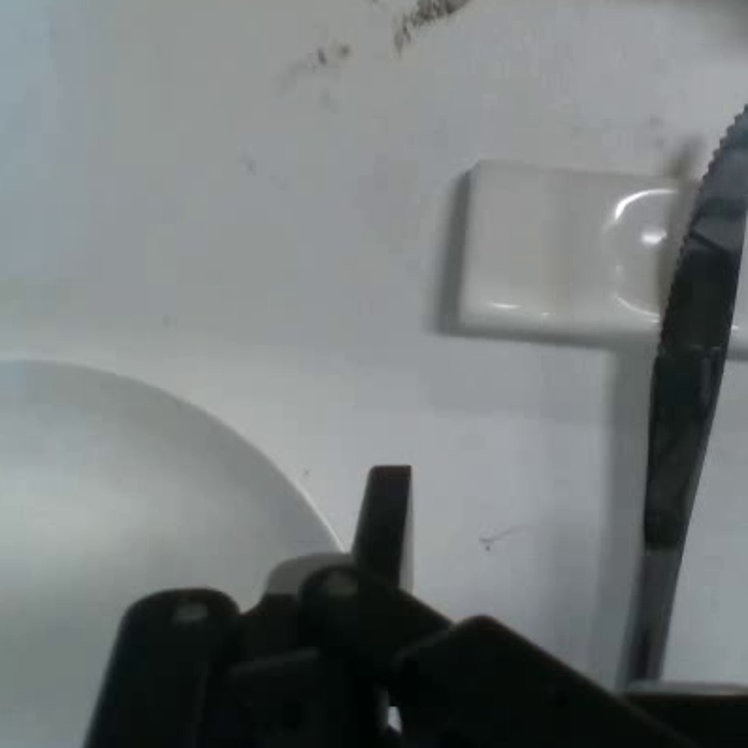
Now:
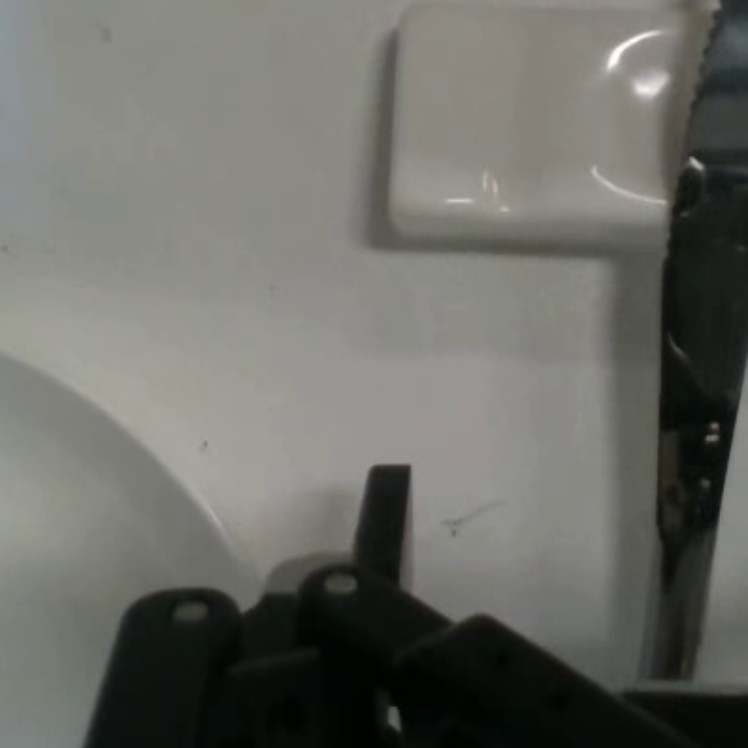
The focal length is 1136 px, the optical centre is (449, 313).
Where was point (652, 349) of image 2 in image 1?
[643, 420]
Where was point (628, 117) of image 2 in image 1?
[632, 252]
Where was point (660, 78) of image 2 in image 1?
[656, 225]
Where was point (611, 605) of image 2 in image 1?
[603, 608]
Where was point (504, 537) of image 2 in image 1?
[526, 553]
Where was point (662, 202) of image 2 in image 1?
[656, 316]
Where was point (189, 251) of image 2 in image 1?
[304, 329]
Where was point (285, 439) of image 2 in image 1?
[368, 472]
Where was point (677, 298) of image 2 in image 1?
[662, 384]
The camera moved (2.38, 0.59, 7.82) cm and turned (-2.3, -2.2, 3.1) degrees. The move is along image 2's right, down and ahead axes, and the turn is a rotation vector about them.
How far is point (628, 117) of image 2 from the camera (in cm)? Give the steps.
Match in image 1: (632, 252)
Lens distortion: small
Without the rotation = (632, 252) rotated by (2.3, 2.2, -3.1) degrees = (673, 194)
Parallax in y = 194 - 117 = 77 px
Pixels from centre = 194 - 313 = -119 px
Depth = (focal length × move down - pixels from centre × move ahead) / parallax = (1136 × 0.59 - (-119) × 7.82) / 77 = (670.24 - (-930.58)) / 77 = 1600.82 / 77 = 20.8 cm
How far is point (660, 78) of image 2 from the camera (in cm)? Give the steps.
Match in image 1: (656, 225)
Lens distortion: small
Without the rotation = (656, 225) rotated by (2.3, 2.2, -3.1) degrees = (696, 166)
Parallax in y = 166 - 78 = 88 px
Pixels from centre = 166 - 313 = -147 px
Depth = (focal length × move down - pixels from centre × move ahead) / parallax = (1136 × 0.59 - (-147) × 7.82) / 88 = (670.24 - (-1149.54)) / 88 = 1819.78 / 88 = 20.7 cm
